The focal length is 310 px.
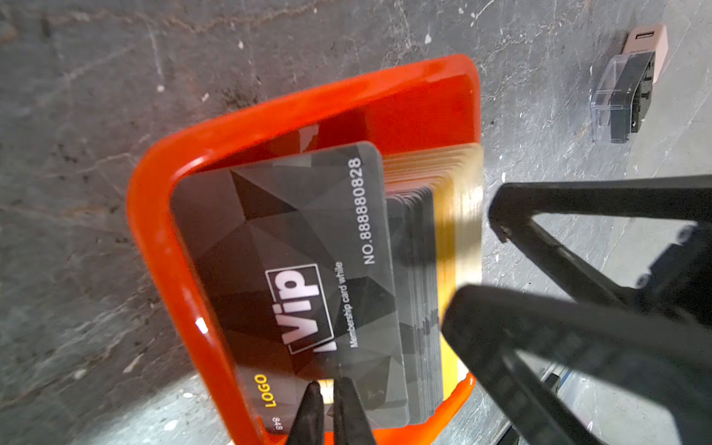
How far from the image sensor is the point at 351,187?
0.074 meters

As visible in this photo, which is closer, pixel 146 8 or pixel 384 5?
pixel 146 8

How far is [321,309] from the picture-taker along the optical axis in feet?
0.274

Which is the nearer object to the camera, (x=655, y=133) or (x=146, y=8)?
(x=146, y=8)

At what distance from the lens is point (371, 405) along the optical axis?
0.319 feet

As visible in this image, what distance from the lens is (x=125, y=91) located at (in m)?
0.070

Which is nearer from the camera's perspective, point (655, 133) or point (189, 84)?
point (189, 84)

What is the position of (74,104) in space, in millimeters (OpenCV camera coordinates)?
(-63, -25, 64)

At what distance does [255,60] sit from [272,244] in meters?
0.052

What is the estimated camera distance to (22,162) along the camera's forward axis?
60 millimetres

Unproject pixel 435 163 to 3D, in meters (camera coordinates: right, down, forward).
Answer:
(0.023, -0.017, 0.097)

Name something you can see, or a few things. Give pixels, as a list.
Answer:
- small orange-red tray [155,229]

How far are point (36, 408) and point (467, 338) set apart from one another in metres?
0.106

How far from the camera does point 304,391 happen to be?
3.54 inches

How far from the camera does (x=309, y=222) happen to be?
75mm

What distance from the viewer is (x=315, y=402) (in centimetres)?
8.3

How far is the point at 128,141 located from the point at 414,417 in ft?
0.374
